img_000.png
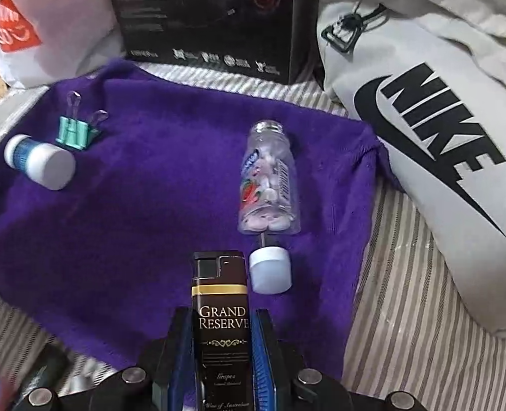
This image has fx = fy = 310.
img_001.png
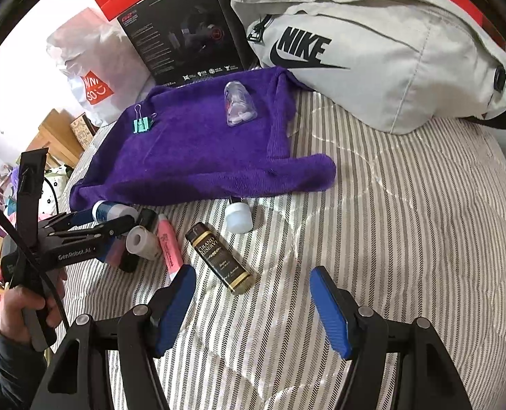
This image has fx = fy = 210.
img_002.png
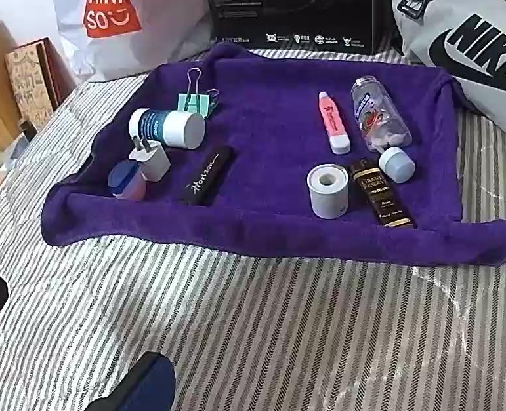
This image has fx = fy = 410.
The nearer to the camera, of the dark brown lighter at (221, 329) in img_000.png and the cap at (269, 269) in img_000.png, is the dark brown lighter.
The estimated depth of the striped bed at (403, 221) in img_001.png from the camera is 16 cm.
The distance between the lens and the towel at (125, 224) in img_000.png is 21 cm.
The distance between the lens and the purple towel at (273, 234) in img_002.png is 28 cm.
